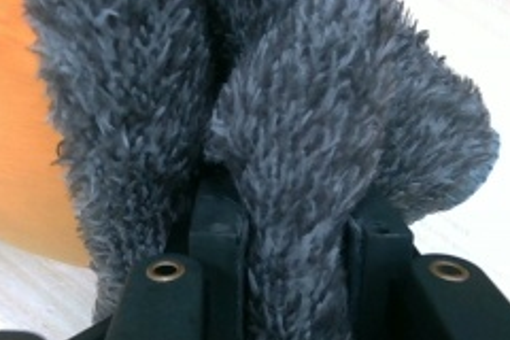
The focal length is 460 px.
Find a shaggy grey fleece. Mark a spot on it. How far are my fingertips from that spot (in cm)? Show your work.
Where the fingertips would meet: at (278, 194), depth: about 11.2 cm
Shaggy grey fleece: at (236, 56), depth: about 8.0 cm
Forward = object depth - fingertip depth = 8.0 - 11.2 = -3.2 cm
Right of the fingertips: about -1.0 cm
Down from the fingertips: about -2.6 cm
Distance = sqrt(forward^2 + right^2 + down^2) = sqrt((-3.2)^2 + (-1.0)^2 + (-2.6)^2) = 4.2 cm
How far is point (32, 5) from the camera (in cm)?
7.0
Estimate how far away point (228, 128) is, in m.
0.076
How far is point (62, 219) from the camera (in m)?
0.118
